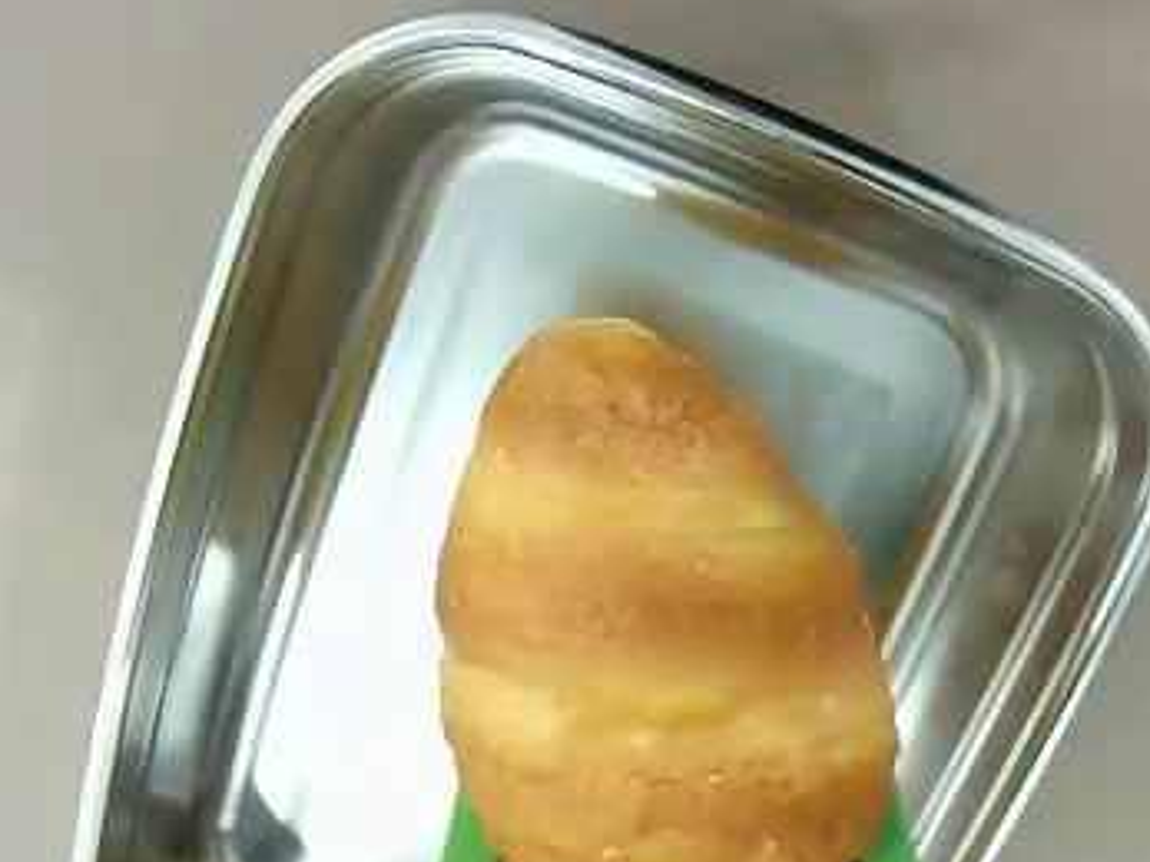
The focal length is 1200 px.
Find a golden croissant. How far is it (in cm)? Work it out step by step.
Pixel: (664, 691)
Endpoints: (471, 808), (894, 743)
Apparent size = sqrt((894 - 471)^2 + (808 - 743)^2) = 428 px
Physical size: about 4.4 cm
Distance from the camera = focal length * physical size / apparent size = 1200 * 4.4 / 428 = 12.3 cm
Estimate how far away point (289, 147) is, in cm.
13.9
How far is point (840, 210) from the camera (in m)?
0.18
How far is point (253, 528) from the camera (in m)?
0.19
